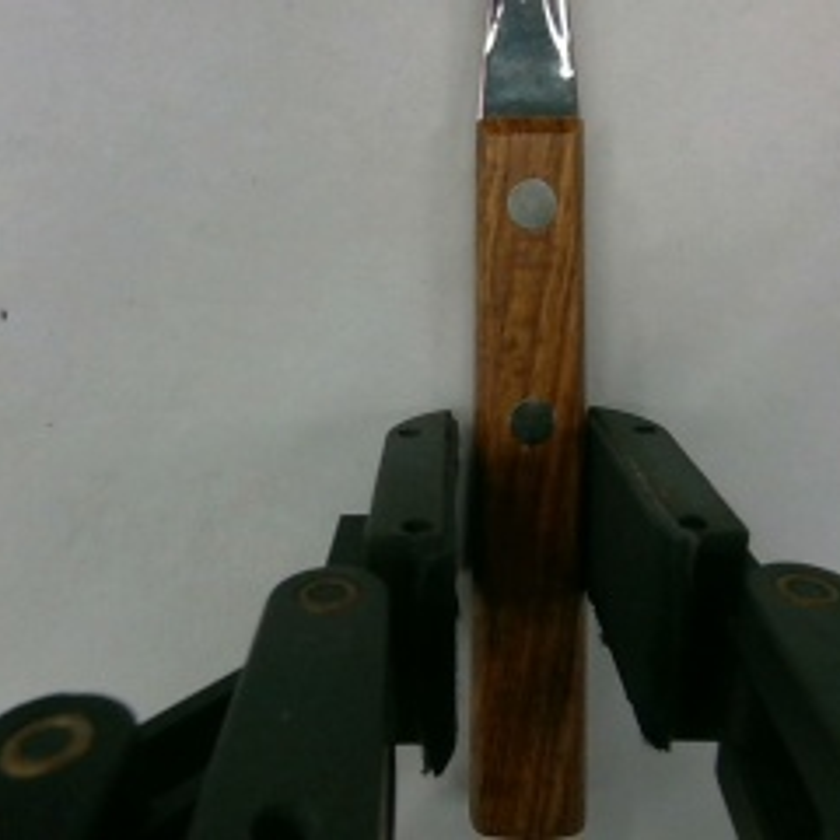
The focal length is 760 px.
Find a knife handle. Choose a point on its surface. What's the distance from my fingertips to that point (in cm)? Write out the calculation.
Where the fingertips would meet: pixel (522, 471), depth ≈ 11.4 cm
Knife handle: pixel (526, 376), depth ≈ 8.6 cm
Ahead = object depth - fingertip depth = 8.6 - 11.4 = -2.8 cm
Right of the fingertips ≈ -0.2 cm
Down from the fingertips ≈ -1.2 cm
Distance = √(ahead² + right² + down²) = √((-2.8)² + (-0.2)² + (-1.2)²) = 3.1 cm
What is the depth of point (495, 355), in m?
0.087
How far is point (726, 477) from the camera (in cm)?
10.9
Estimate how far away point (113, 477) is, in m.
0.109
